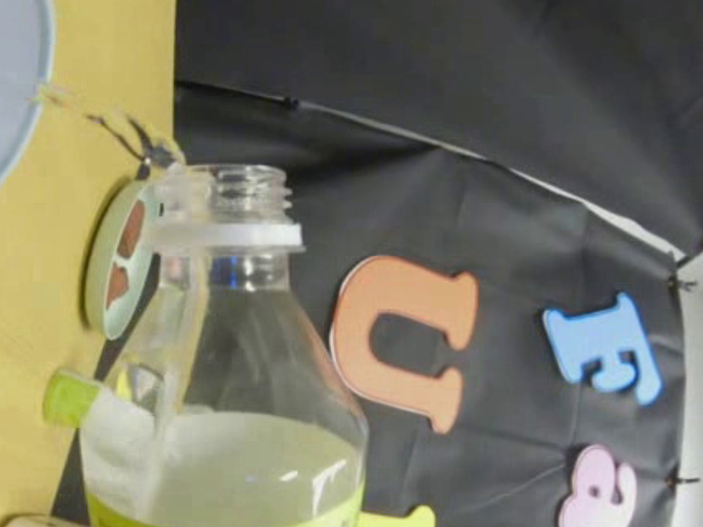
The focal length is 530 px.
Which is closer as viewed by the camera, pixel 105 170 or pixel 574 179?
pixel 105 170

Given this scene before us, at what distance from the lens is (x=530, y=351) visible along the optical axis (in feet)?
3.389

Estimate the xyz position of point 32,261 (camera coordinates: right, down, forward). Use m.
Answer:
(-0.272, -0.012, 0.403)

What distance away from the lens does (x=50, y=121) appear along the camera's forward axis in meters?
0.335

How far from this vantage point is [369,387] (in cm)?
86.4

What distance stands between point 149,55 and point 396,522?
859 mm

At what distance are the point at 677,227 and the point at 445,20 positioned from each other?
90.2 cm

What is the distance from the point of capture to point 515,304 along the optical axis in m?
1.064

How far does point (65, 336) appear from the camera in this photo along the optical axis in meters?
0.582

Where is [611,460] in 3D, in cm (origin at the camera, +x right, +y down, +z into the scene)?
(60.3, 44.9, 100.3)

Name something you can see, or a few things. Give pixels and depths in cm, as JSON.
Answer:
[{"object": "bottle", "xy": [224, 481], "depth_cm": 7.9}, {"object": "thin stream", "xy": [86, 114], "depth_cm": 41.4}]

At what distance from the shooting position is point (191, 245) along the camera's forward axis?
98mm

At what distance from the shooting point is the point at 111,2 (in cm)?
34.5

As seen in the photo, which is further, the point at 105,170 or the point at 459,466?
the point at 459,466

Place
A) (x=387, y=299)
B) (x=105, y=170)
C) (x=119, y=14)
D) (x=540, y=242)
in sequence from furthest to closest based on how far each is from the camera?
1. (x=540, y=242)
2. (x=387, y=299)
3. (x=105, y=170)
4. (x=119, y=14)

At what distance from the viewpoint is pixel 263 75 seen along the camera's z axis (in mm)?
999

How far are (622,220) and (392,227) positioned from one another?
2.403ft

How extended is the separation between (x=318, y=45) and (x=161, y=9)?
1.638 feet
